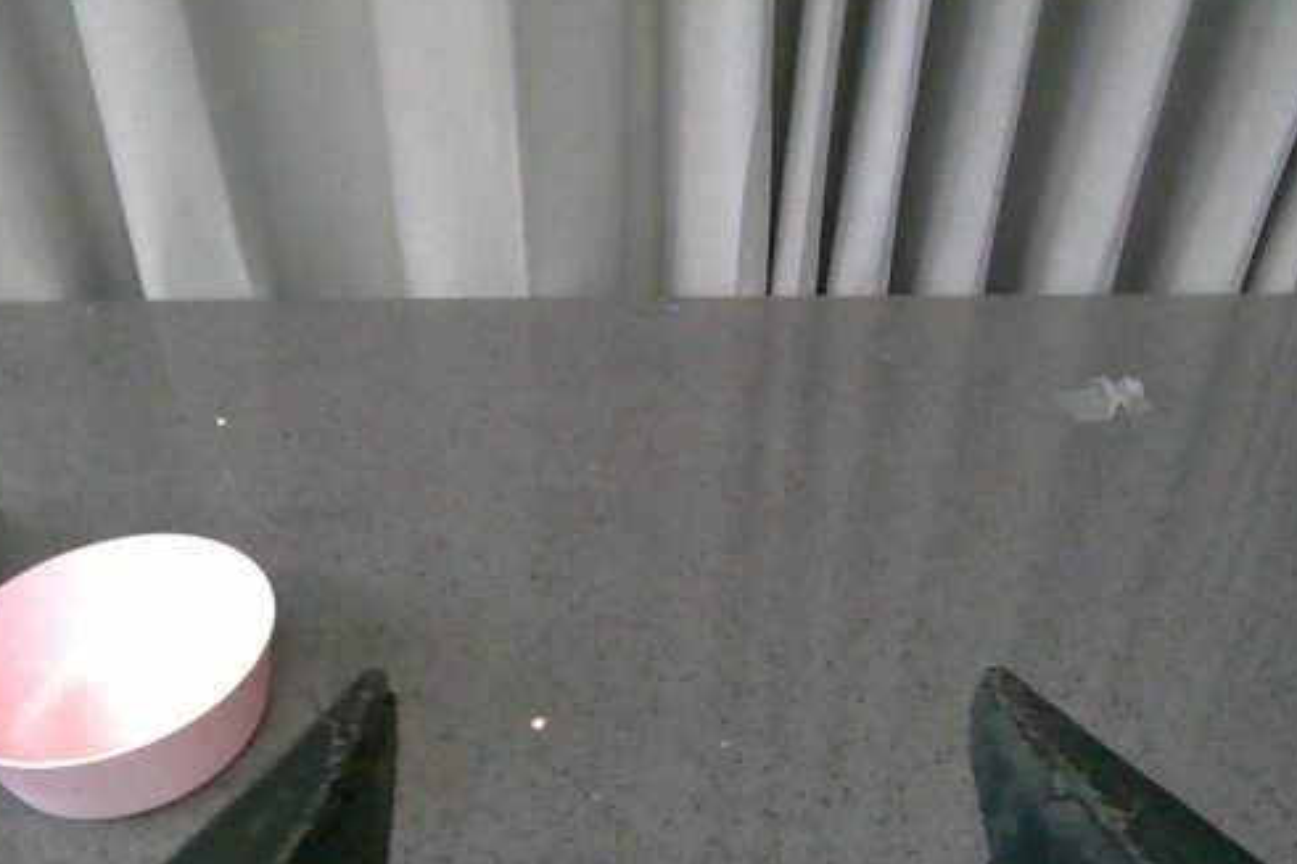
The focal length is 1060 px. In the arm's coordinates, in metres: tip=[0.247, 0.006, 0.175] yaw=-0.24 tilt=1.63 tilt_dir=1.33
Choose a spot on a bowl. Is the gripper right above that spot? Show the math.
Bowl: at (101, 672)
Spot straight below the gripper: below the picture
Error right in the picture ~ -0.216 m
Error up in the picture ~ 0.261 m
Picture right, in the arm's axes = (cos(yaw), sin(yaw)) = (cos(-0.24), sin(-0.24)) = (0.971, -0.238)
Picture up, in the arm's axes = (-sin(yaw), cos(yaw)) = (0.238, 0.971)
Move = error right * picture right + error up * picture up = -0.216 * (0.971, -0.238) + 0.261 * (0.238, 0.971) = (-0.148, 0.305) m
Goal = tip + move = (0.247, 0.006) + (-0.148, 0.305) = (0.099, 0.311) m
Distance to move = sqrt((-0.148)**2 + 0.305**2) = 0.339 m
Lined up (within 0.02 m)? 0.339 >= 0.02, so no
